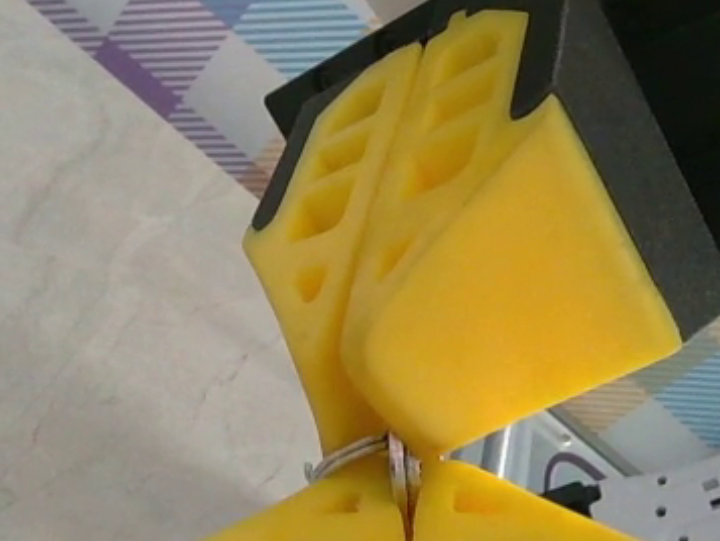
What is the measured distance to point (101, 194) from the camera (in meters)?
0.580

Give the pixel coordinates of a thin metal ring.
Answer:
(351, 455)

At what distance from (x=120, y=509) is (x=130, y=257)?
0.183 metres

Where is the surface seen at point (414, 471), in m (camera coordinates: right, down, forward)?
(0.006, 0.021, 0.085)

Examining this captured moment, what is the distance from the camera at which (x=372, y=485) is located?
0.085 meters

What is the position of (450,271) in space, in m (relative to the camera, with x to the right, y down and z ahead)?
(0.009, 0.000, 0.082)

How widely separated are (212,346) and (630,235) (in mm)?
494

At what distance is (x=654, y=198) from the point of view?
9.7cm

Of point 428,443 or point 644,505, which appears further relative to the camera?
point 644,505

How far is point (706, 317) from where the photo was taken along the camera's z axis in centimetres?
9.8

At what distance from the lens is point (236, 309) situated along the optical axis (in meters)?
0.598

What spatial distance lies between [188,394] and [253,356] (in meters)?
0.068

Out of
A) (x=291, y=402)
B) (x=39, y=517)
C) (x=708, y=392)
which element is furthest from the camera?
(x=708, y=392)

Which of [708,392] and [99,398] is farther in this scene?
[708,392]

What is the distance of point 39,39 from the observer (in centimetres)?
64.0

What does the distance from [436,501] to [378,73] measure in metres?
0.069

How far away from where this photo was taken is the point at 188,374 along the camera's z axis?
1.738 feet

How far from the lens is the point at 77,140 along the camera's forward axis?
1.958ft
